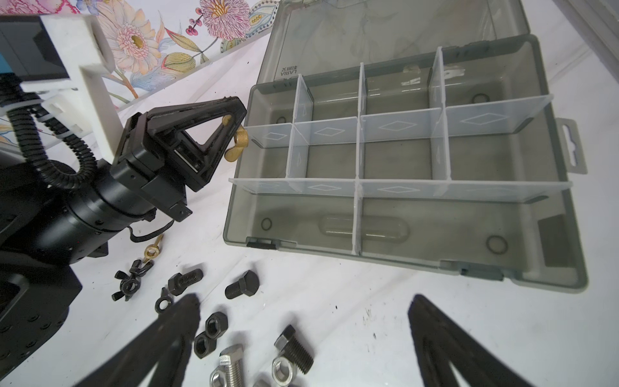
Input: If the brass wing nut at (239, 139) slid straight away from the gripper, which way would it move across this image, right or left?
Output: left
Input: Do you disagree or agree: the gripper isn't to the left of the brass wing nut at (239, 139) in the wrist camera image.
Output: agree
